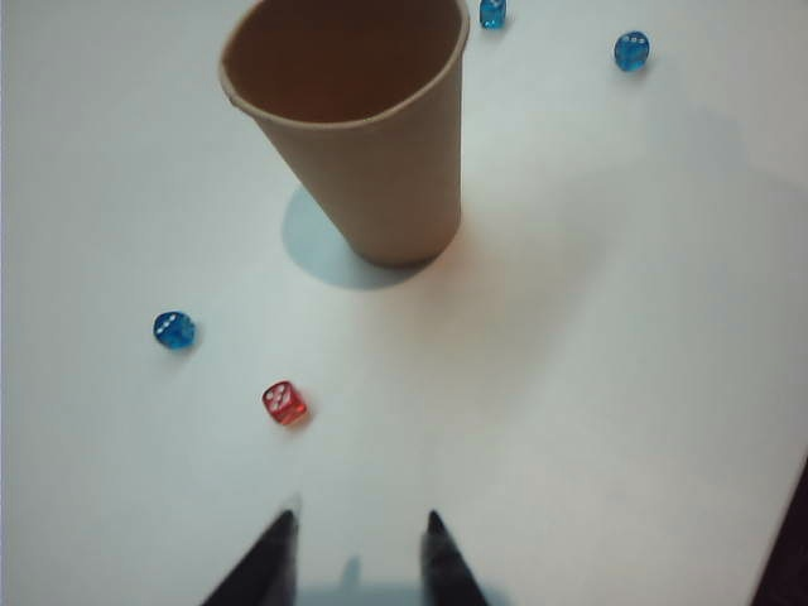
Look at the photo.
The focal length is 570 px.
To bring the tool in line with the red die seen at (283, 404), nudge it left.
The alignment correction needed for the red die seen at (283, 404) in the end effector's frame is 1.6 inches to the left and 2.2 inches down.
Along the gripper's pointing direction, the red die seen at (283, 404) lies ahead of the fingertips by 4.0 inches.
